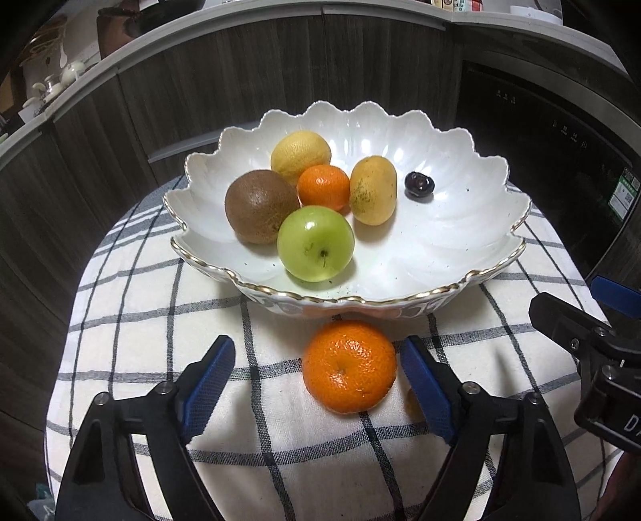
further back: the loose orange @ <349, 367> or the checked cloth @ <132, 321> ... the checked cloth
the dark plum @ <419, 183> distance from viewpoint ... 204 mm
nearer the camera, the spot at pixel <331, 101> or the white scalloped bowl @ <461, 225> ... the white scalloped bowl @ <461, 225>
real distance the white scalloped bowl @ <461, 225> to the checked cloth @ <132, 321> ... 291 mm
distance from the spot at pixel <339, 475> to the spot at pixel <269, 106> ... 747 mm
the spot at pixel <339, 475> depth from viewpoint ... 97 mm
